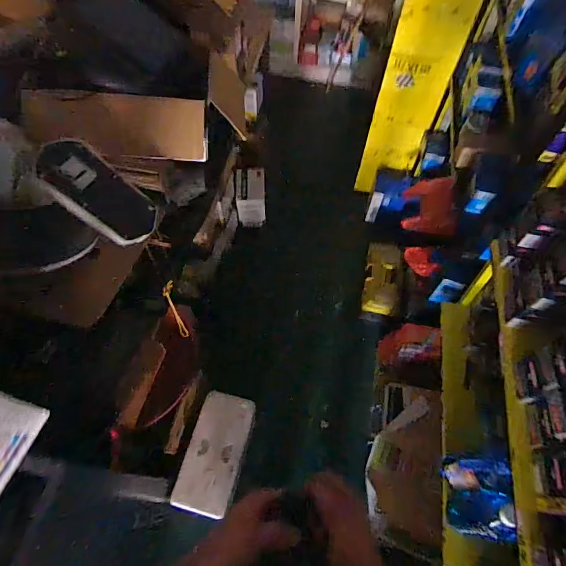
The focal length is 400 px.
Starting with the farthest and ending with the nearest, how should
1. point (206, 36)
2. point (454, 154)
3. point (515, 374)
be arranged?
1. point (454, 154)
2. point (206, 36)
3. point (515, 374)

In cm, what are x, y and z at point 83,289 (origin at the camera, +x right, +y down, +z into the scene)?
(-44.0, 1.5, 87.6)

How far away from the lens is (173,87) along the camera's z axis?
1.113m

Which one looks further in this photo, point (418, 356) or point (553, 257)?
point (418, 356)

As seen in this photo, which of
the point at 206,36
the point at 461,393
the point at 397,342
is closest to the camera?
the point at 206,36

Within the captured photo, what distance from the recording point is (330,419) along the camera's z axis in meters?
2.118

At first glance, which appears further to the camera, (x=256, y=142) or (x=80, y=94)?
(x=256, y=142)

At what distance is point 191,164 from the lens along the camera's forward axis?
1.049 metres

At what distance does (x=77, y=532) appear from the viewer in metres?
0.790

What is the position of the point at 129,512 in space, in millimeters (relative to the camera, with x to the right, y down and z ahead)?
(-417, 623, 1087)

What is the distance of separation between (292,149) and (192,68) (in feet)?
4.699

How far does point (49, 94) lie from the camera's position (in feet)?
2.705

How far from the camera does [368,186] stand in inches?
89.28

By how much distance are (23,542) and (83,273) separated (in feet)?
1.655

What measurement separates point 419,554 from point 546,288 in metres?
0.981

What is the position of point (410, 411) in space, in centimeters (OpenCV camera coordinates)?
(48.5, 49.0, 152.6)

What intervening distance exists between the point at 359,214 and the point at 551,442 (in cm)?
181.0

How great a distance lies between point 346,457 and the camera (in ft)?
6.780

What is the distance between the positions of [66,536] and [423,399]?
122.4 cm

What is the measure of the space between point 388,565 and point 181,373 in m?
0.924

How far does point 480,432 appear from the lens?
114.3cm

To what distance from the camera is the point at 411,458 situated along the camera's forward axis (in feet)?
4.773
